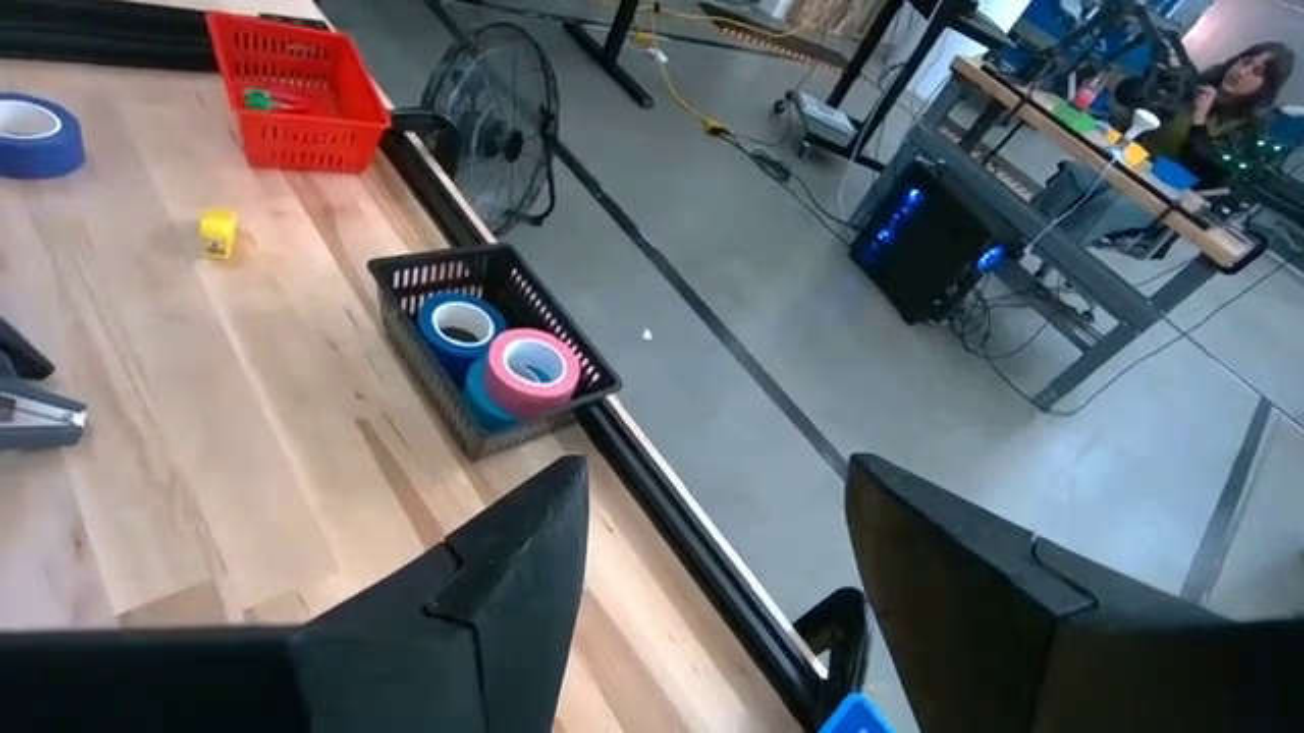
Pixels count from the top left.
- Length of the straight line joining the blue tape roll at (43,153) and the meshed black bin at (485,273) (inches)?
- about 11.3 inches
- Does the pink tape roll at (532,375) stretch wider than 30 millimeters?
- yes
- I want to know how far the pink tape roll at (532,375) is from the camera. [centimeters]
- about 45.0 centimeters
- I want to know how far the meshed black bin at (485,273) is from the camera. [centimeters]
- about 50.6 centimeters
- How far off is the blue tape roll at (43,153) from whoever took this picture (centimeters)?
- about 42.5 centimeters
